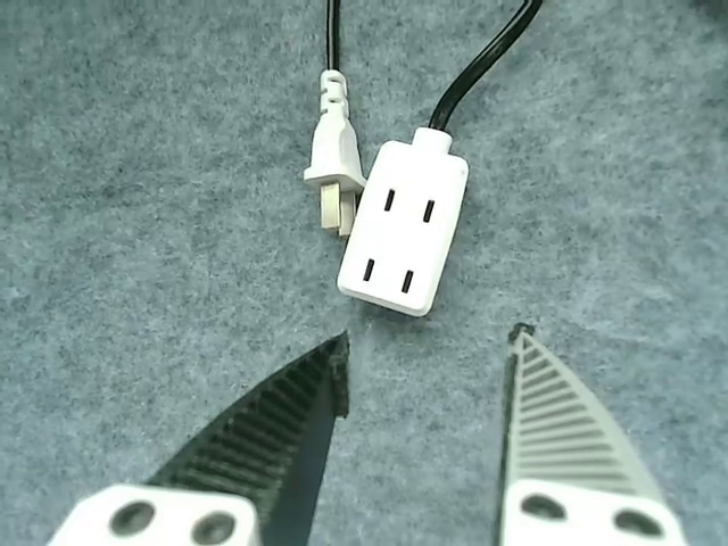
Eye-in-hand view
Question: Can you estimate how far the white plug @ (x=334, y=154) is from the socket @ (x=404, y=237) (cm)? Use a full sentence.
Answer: Measured point to point, the socket @ (x=404, y=237) and the white plug @ (x=334, y=154) are 3.3 cm apart.

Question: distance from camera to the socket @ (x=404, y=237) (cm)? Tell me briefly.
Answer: The depth at the socket @ (x=404, y=237) is 15.1 cm.

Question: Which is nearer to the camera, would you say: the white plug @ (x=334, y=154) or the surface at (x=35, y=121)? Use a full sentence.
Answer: Comparing how far the white plug @ (x=334, y=154) and the surface at (x=35, y=121) are from the camera, the nearer is the white plug @ (x=334, y=154).

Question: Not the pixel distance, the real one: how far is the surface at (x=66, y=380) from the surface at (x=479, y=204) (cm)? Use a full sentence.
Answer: The surface at (x=479, y=204) lies at a distance from the surface at (x=66, y=380) of about 16.7 cm.

